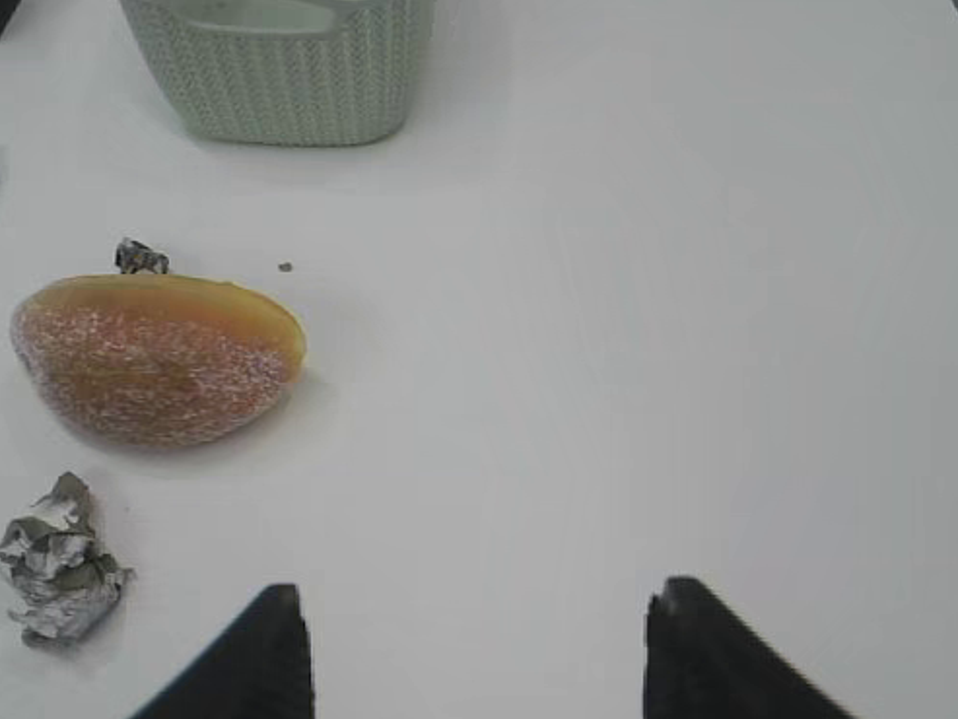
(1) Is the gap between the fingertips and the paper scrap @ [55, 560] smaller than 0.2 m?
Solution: no
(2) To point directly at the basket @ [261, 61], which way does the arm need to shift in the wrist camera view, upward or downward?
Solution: up
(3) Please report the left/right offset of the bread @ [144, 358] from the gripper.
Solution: 0.117 m to the left
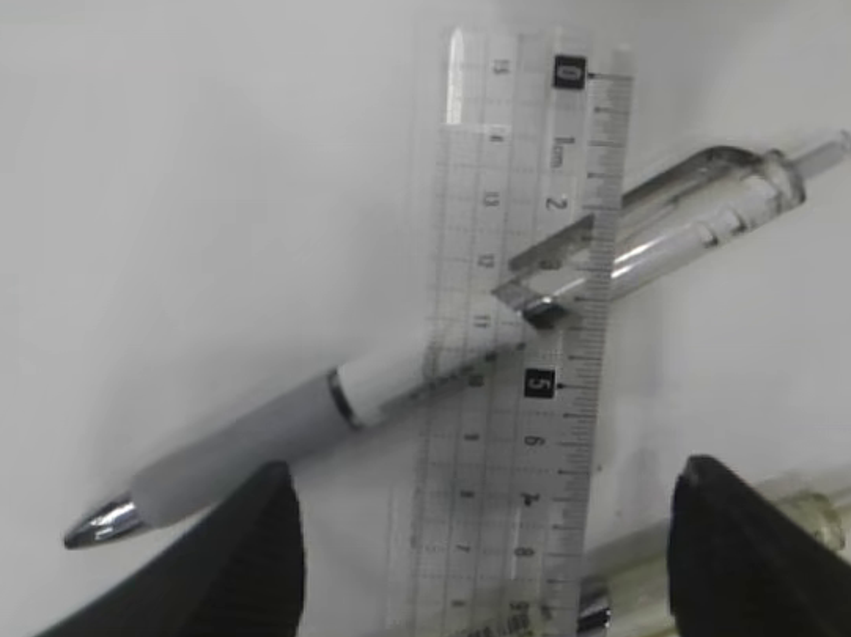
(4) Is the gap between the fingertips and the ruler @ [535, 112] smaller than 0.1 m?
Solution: yes
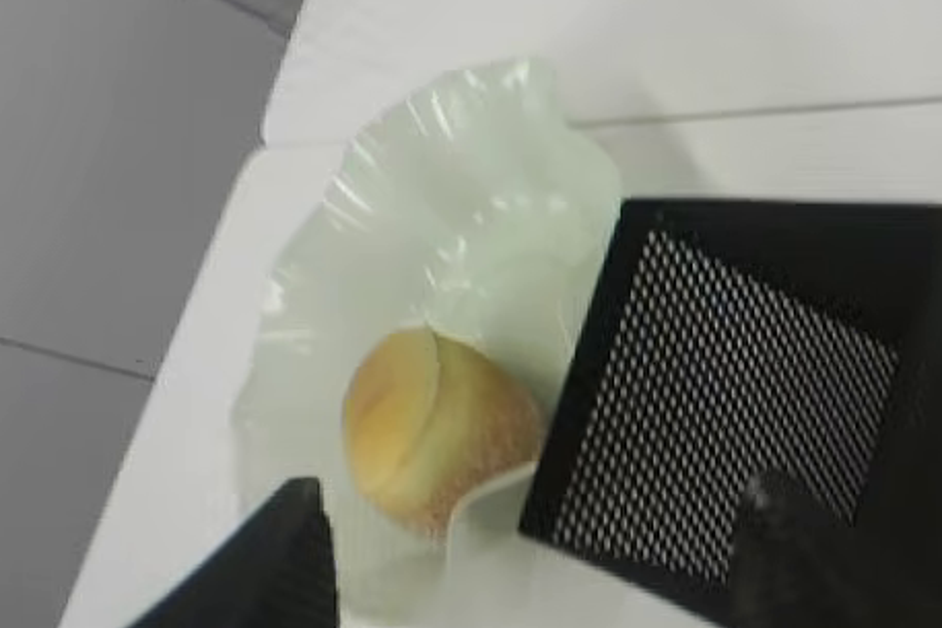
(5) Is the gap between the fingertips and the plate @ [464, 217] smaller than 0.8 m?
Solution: yes
